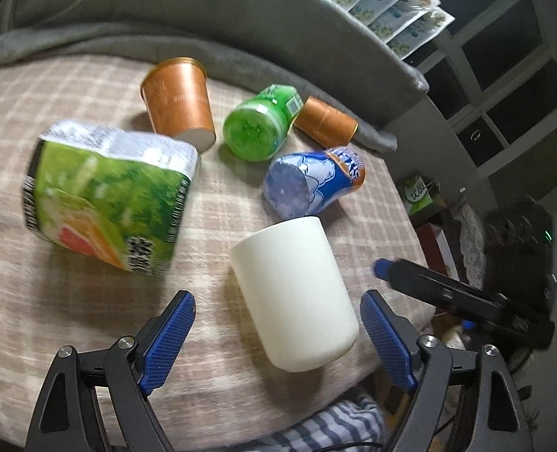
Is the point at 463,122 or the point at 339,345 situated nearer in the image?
the point at 339,345

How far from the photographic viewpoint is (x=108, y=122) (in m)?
0.181

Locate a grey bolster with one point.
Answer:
(206,20)

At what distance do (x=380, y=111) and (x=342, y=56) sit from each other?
0.175m

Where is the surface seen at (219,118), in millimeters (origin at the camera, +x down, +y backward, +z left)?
(-134, -271, 74)

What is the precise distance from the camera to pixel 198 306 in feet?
0.531

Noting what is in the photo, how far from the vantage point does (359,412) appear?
21.1 cm

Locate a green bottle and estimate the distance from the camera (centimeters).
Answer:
(258,129), 22.3 centimeters

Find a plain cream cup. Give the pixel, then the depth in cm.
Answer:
(293,292), 13.7 cm

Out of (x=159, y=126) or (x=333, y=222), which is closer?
(x=159, y=126)

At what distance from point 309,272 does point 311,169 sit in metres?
0.103

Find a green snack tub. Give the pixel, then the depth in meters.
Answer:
(105, 195), 0.088 meters

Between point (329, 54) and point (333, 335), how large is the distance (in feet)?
1.356

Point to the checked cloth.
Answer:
(70, 312)

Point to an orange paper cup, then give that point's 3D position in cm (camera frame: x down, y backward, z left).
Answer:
(178, 102), at (-10.5, -17.1, 8.4)

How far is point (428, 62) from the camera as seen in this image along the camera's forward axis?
0.983 m

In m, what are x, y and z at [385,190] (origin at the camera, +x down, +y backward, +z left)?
(-0.069, -0.433, -0.210)

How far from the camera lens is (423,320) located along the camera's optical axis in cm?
32.3

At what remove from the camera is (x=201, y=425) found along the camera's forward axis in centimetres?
11.7

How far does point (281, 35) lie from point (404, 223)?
39.7 centimetres

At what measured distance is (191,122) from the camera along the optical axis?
0.573 feet

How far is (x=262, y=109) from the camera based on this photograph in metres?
0.212

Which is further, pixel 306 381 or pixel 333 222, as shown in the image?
pixel 333 222
